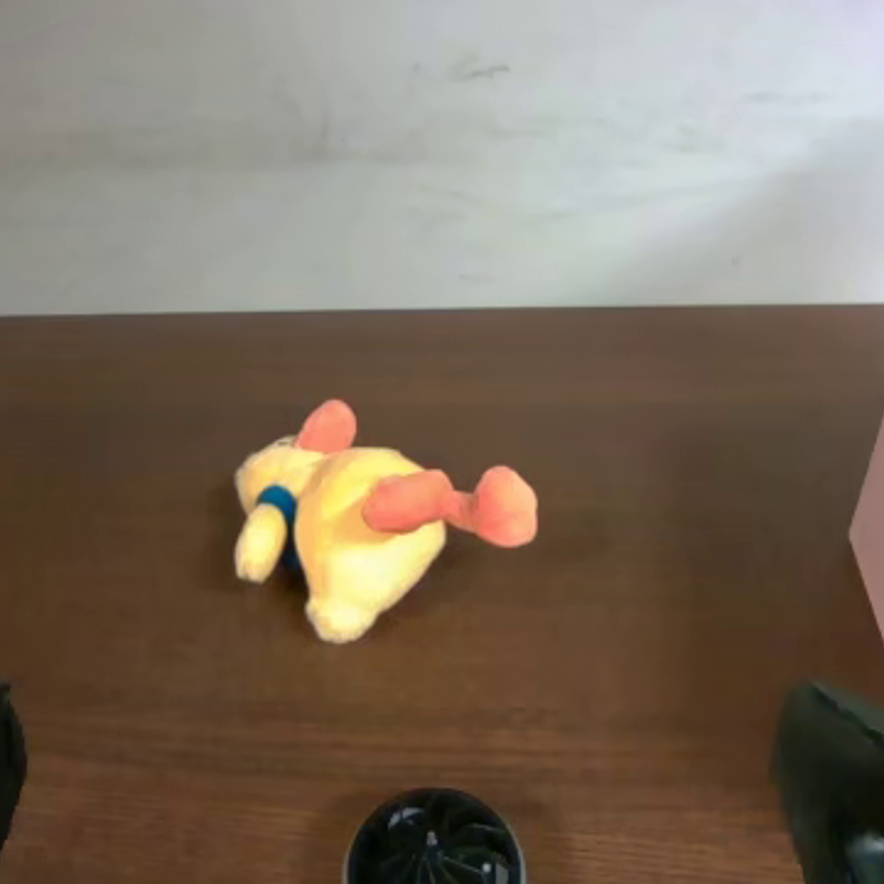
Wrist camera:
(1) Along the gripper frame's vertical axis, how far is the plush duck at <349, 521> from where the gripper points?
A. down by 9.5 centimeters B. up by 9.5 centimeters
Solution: A.
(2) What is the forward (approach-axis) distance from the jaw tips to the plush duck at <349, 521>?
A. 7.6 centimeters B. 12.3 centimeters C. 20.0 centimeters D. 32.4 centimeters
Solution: C.
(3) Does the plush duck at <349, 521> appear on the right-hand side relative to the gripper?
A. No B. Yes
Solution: A.
